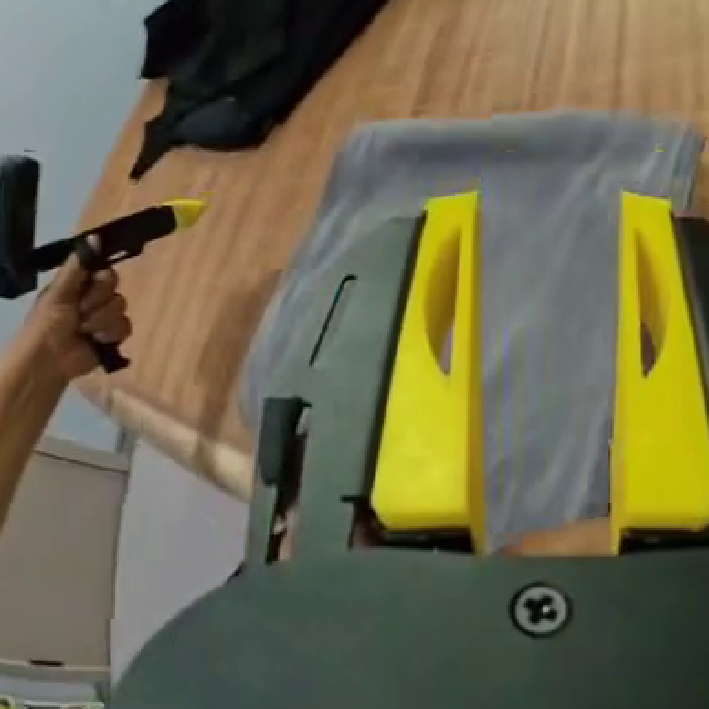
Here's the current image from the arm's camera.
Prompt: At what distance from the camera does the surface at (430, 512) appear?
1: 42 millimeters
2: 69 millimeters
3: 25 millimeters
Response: 2: 69 millimeters

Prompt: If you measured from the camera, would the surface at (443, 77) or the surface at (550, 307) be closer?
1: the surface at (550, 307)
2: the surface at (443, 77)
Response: 1: the surface at (550, 307)

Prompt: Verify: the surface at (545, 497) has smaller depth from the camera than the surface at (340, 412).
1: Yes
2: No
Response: 2: No

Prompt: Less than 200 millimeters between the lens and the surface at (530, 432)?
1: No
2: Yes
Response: 1: No

